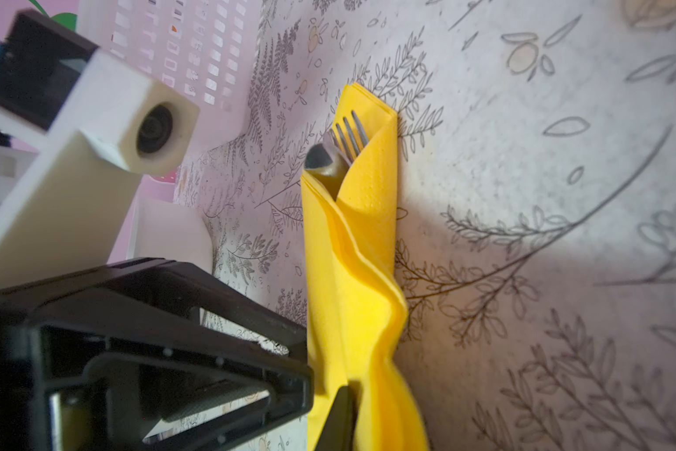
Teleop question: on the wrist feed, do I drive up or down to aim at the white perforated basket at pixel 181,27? up
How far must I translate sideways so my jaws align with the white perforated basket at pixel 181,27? left: 5 inches
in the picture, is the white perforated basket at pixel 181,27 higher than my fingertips yes
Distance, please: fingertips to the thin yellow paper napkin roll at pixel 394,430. 1 inch
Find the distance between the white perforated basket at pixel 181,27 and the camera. 8 inches
